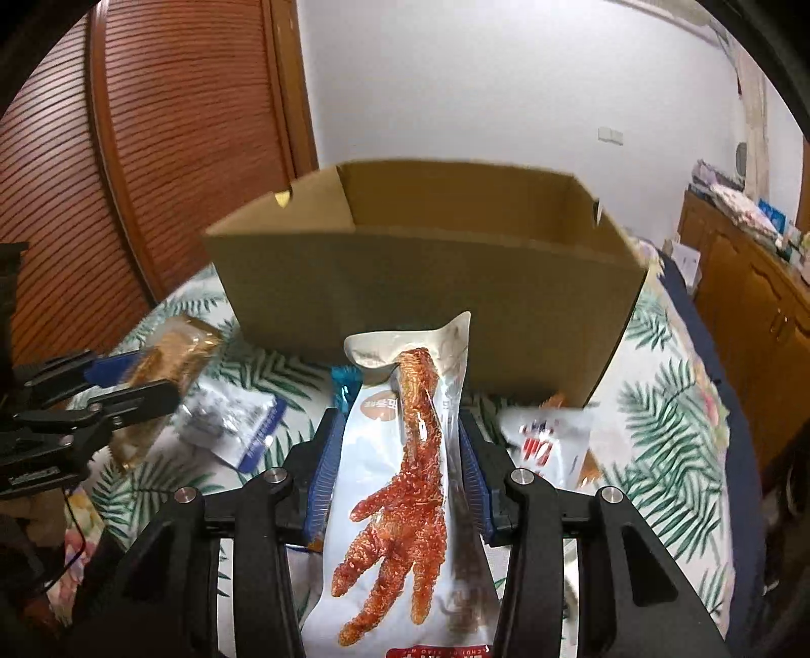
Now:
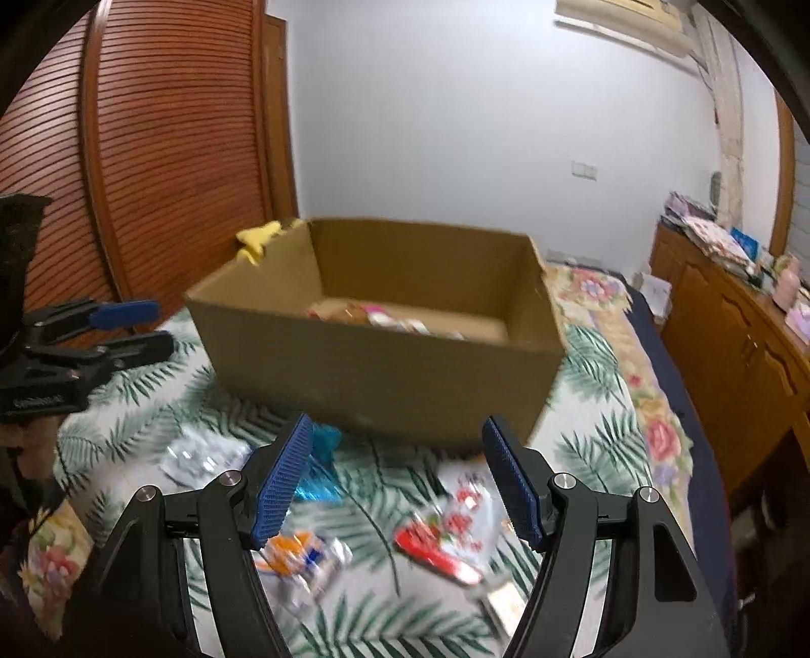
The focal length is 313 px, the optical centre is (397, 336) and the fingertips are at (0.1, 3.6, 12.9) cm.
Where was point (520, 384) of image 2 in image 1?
[594, 306]
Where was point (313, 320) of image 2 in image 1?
[350, 233]
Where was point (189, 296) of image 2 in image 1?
[212, 231]
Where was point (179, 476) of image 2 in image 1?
[194, 436]
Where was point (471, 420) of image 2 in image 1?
[535, 357]
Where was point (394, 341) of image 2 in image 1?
[442, 252]
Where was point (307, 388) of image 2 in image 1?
[344, 325]
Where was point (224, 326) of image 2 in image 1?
[250, 261]
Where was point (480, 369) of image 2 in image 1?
[551, 286]
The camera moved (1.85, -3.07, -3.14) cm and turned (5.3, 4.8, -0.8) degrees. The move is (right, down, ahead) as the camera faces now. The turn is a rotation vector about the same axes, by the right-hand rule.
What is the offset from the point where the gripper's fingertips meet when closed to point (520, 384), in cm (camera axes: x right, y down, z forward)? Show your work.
Match in image 1: (594, 306)
Lens distortion: too large to triangulate
Depth ≈ 18.6 cm
Right of the camera ≈ 7.8 cm
Down from the camera ≈ 3.1 cm
From the fingertips = (right, down, depth) - fingertips = (7.8, 3.1, 18.6) - (0.1, 3.6, 12.9) = (7.7, -0.5, 5.7) cm
Between the fingers? no
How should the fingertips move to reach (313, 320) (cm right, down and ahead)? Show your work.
Match in image 1: (350, 233)
Lens distortion: small
Corrected for the turn = (350, 233) rotated by (-5.3, -4.8, 0.8) degrees = (326, 262)
Parallax in y = 262 - 320 = -58 px
Pixels from centre = 262 - 336 = -74 px
Depth = (focal length * move down - pixels from centre * move ahead) / parallax = (313 * (-3.07) - (-74) * (-3.14)) / (-58) = (-960.91 - 232.36) / (-58) = -1193.27 / (-58) = 20.6 cm
Right of the camera = (x - centre x) * depth / focal length = (313 - 397) * 20.6 / 313 = -5.5 cm
Down from the camera = (y - centre y) * depth / focal length = (320 - 336) * 20.6 / 313 = -1.1 cm
From the fingertips = (right, down, depth) - fingertips = (-5.5, -1.1, 20.6) - (0.1, 3.6, 12.9) = (-5.6, -4.7, 7.7) cm
Between the fingers? no
